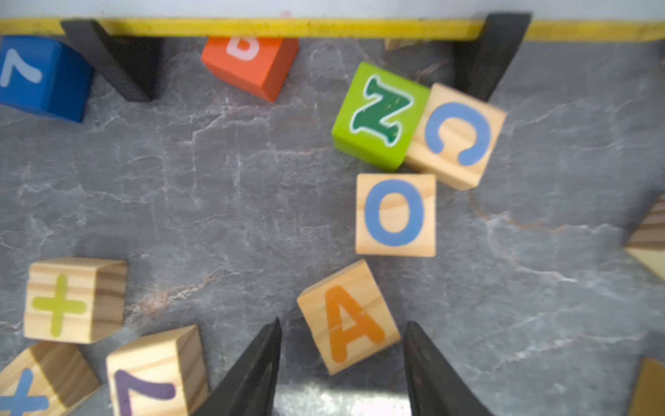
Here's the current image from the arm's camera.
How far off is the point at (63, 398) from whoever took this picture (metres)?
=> It's about 0.10 meters away.
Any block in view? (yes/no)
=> yes
